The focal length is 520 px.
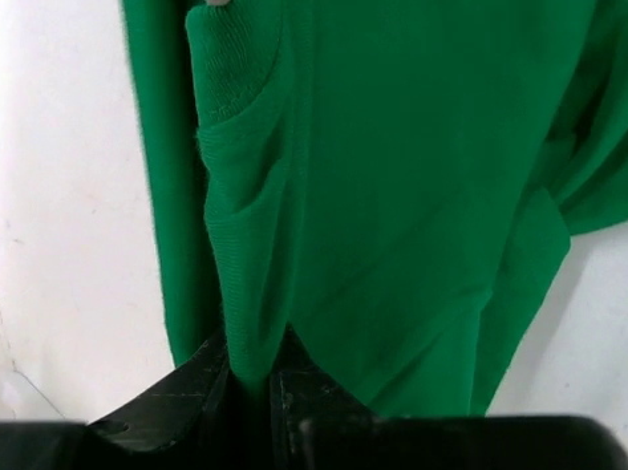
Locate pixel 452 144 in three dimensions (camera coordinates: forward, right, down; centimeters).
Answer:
(21.2, 5.4, -3.6)

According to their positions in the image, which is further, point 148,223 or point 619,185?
point 148,223

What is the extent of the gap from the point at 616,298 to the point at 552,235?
0.046m

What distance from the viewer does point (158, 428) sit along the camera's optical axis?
0.230ft

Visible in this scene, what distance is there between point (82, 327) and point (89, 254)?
74 mm

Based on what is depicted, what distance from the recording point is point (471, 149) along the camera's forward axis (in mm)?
214

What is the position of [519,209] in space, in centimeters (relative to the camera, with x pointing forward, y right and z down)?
(22.8, 8.7, -1.1)

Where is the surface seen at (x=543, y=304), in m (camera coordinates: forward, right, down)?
(0.257, 0.111, 0.034)

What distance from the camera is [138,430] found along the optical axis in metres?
0.067

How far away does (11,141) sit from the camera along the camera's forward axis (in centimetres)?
47.7

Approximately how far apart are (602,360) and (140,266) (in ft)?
1.039

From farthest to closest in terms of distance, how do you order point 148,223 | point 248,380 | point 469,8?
point 148,223 → point 469,8 → point 248,380

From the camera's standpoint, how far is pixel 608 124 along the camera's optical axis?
8.23 inches

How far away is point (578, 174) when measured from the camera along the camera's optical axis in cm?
21.5

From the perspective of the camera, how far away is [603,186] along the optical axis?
0.221 m

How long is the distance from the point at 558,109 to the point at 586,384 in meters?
0.129

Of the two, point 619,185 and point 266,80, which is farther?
point 619,185

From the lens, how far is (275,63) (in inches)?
4.22

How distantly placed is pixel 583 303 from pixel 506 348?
0.041m

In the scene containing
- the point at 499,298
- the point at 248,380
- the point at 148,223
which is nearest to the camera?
the point at 248,380

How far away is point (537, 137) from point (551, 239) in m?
0.045

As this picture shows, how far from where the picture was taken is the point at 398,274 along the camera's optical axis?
20.8 centimetres

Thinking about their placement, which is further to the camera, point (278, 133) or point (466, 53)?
point (466, 53)
